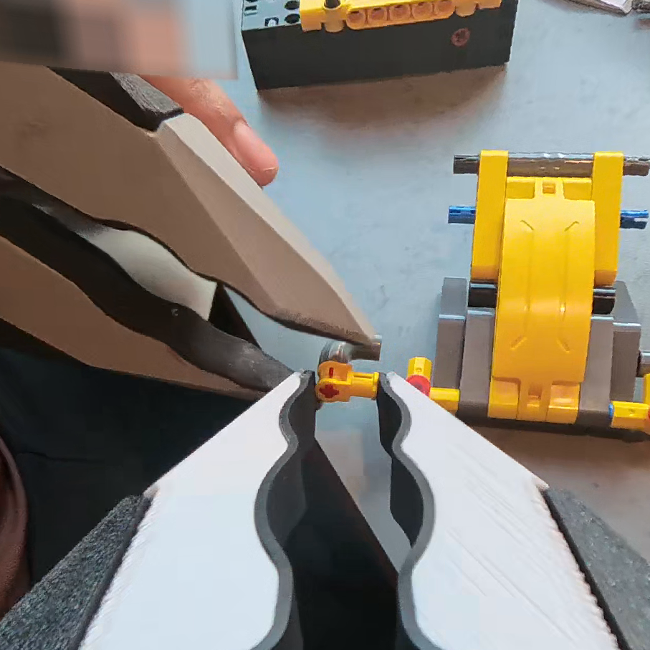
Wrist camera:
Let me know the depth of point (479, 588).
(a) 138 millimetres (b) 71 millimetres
b
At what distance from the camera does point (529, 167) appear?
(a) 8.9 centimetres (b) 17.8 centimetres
b
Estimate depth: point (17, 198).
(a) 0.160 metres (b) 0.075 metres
a
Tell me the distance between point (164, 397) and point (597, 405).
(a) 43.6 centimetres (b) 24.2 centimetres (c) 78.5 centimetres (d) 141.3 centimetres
b
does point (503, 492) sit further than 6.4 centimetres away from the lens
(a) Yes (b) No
a
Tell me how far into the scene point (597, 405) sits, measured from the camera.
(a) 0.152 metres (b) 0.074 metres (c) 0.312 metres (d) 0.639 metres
a
